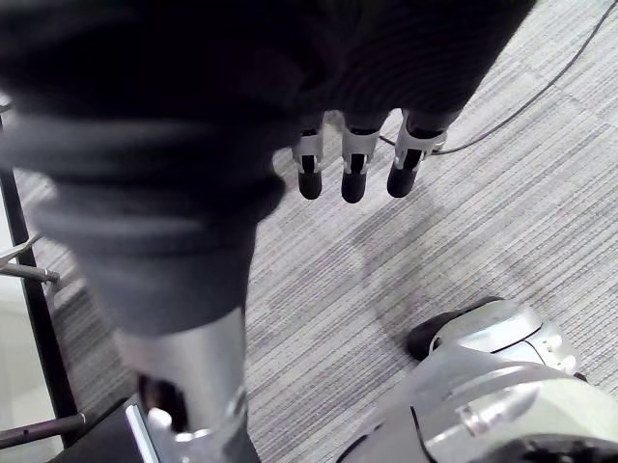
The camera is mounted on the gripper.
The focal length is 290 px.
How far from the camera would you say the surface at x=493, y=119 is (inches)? About 23.2 in
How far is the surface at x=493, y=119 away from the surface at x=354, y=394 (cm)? About 61.2 cm
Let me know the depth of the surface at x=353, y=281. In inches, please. About 23.4 in
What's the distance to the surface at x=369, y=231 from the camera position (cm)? About 60.5 cm
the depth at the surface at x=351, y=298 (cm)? About 58.9 cm
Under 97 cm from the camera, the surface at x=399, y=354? Yes
